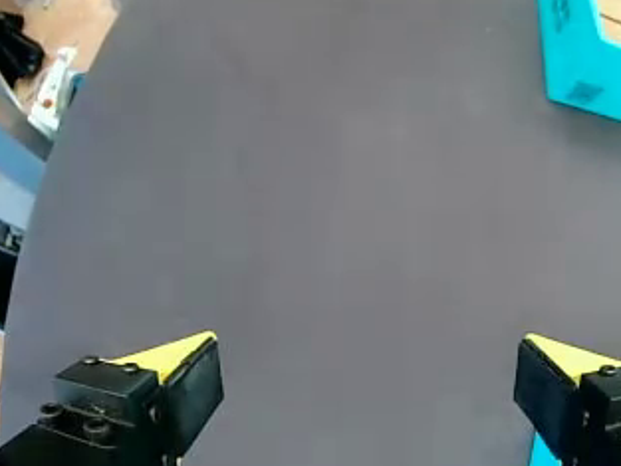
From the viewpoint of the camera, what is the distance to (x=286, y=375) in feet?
1.348

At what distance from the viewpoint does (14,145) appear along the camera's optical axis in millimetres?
679

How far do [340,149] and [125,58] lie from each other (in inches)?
13.30

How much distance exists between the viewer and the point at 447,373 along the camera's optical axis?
0.402m

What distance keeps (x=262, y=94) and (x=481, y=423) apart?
0.454 m

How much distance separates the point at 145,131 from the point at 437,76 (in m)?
0.376

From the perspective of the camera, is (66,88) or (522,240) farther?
(66,88)

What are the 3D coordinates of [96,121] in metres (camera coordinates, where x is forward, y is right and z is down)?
(0.491, -0.290, -0.138)

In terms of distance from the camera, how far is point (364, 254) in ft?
1.434

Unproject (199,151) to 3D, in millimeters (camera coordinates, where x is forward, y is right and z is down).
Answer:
(474, -132, -93)

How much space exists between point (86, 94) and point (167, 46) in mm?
134

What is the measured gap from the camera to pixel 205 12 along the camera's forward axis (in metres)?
0.527

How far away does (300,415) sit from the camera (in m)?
0.401

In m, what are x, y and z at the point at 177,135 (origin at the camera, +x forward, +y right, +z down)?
(0.480, -0.164, -0.113)

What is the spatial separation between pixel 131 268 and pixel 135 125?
0.588 feet

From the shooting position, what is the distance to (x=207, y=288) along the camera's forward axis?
435 mm

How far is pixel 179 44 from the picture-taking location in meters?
0.514

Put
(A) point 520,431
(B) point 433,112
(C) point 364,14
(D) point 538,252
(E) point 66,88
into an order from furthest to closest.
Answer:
(E) point 66,88 > (C) point 364,14 > (B) point 433,112 > (D) point 538,252 > (A) point 520,431

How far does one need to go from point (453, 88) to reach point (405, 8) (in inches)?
5.75

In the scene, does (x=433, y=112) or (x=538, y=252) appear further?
(x=433, y=112)

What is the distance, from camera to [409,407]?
397 millimetres

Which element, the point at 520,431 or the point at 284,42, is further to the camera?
the point at 284,42

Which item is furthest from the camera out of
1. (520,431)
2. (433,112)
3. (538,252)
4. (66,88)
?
(66,88)
